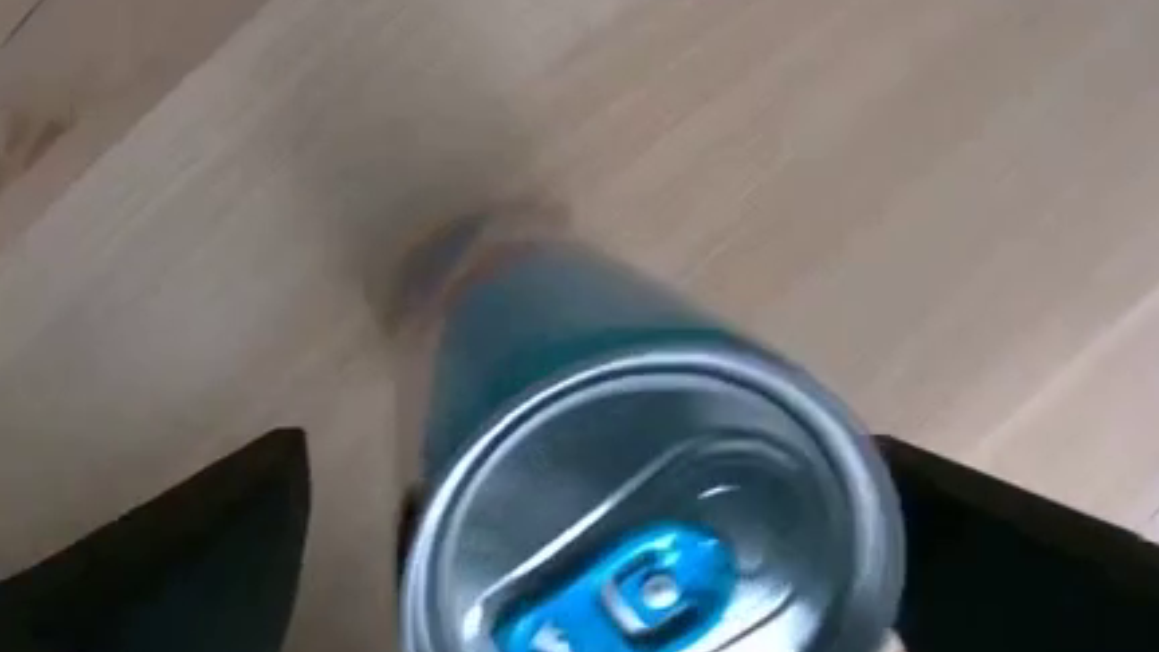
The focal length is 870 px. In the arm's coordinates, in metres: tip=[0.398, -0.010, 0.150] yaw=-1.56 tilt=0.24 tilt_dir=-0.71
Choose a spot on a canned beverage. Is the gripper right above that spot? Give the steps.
Canned beverage: pixel (655, 567)
Spot straight below the gripper: (605, 463)
Offset right in the picture ≈ 0.000 m
Offset up in the picture ≈ -0.003 m
Picture right, in the arm's axes = (cos(yaw), sin(yaw)) = (cos(-1.56), sin(-1.56)) = (0.011, -1.000)
Picture up, in the arm's axes = (-sin(yaw), cos(yaw)) = (1.000, 0.011)
Move = offset right × picture right + offset up × picture up = 0.000 × (0.011, -1.000) + (-0.003) × (1.000, 0.011) = (-0.003, 0.000) m
Goal = tip + move = (0.398, -0.010) + (-0.003, 0.000) = (0.395, -0.010) m
Length of the move = √((-0.003)² + 0.000²) = 0.003 m
Lined up (within 0.02 m)? 0.003 < 0.02, so yes
